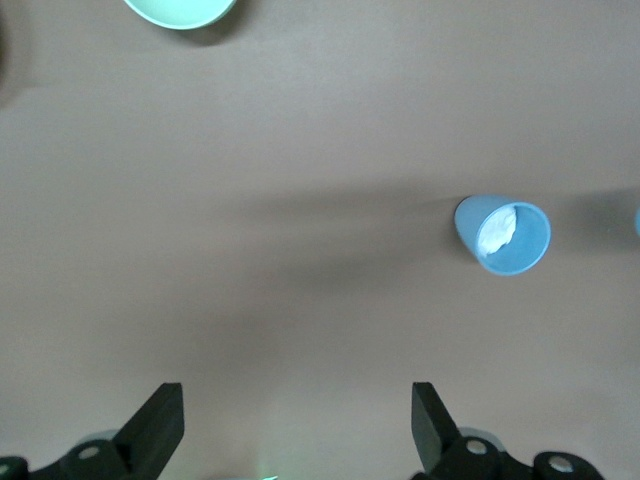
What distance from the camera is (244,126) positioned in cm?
45.5

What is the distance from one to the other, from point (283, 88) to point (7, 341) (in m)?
0.52

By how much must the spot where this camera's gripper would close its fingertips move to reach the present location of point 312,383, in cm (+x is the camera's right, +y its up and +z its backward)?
(-0.5, -14.3, -40.8)

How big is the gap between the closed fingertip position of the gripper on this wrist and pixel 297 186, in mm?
343

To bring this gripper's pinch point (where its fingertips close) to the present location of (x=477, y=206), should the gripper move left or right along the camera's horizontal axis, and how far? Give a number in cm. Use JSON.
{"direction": "right", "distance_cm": 18.6}

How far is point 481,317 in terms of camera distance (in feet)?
1.79

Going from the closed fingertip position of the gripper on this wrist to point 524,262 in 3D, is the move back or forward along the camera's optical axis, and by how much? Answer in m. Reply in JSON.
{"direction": "forward", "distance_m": 0.250}

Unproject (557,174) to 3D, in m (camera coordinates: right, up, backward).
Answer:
(0.294, 0.088, -0.483)

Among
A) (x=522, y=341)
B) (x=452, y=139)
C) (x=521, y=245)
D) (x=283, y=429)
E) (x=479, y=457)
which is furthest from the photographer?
(x=283, y=429)

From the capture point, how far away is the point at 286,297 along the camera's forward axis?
1.727 ft

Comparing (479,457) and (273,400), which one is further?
(273,400)

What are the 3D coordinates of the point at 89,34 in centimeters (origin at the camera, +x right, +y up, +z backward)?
(-25.6, 23.0, -42.0)

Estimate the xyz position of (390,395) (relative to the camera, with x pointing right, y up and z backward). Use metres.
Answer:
(0.102, -0.228, -0.583)

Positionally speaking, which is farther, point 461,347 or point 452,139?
point 461,347

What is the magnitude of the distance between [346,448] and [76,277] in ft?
1.55

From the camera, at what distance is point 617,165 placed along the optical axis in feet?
1.58

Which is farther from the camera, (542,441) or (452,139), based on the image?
(542,441)

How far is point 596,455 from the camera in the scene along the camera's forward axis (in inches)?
24.85

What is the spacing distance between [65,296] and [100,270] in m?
0.07

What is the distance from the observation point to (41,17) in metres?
0.41

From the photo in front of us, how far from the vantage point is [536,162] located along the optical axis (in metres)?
0.48

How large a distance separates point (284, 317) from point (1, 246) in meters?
0.38

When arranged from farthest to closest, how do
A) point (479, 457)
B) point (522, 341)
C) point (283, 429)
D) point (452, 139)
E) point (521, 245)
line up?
1. point (283, 429)
2. point (522, 341)
3. point (452, 139)
4. point (521, 245)
5. point (479, 457)

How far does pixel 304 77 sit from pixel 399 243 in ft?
0.77

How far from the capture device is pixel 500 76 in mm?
445

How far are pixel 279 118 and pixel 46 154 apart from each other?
0.927 feet

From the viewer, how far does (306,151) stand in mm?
466
